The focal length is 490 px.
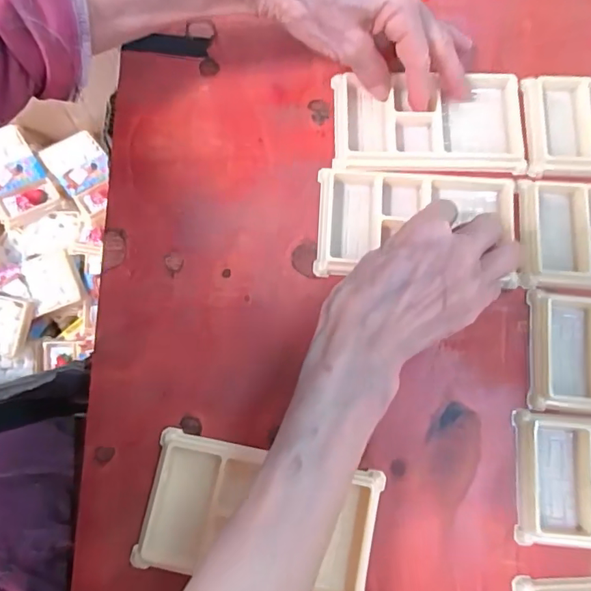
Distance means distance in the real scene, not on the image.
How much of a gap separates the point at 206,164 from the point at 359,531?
268 mm

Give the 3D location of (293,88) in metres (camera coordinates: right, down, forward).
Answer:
(-0.001, -0.155, 0.386)

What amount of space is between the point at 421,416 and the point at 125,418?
18.9cm

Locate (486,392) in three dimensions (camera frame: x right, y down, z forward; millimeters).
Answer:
(125, 65, 321)

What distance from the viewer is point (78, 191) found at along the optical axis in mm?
623

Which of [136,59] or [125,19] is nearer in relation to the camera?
[125,19]

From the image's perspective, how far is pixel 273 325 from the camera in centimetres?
33.1

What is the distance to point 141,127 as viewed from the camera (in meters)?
0.37

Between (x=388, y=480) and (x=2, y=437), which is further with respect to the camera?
(x=2, y=437)

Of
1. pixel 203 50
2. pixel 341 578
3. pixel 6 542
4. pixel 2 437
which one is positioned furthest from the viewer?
pixel 203 50

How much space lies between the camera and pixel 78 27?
30.3cm

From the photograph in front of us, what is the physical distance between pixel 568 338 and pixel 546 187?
10.8 centimetres

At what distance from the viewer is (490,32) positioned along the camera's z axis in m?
0.41

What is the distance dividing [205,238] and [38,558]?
9.32 inches

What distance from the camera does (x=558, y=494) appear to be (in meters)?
0.30

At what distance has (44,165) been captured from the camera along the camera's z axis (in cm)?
64.6

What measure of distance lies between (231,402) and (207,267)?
0.10 meters

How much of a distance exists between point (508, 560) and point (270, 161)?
0.31m

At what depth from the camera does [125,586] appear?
27.2 centimetres

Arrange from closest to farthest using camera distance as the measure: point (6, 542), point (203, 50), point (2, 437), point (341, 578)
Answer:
point (341, 578)
point (6, 542)
point (2, 437)
point (203, 50)

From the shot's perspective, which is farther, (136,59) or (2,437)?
(136,59)

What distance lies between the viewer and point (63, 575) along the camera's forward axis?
0.32 metres

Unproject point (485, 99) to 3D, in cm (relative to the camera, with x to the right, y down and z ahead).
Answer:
(14.1, -14.4, 38.3)
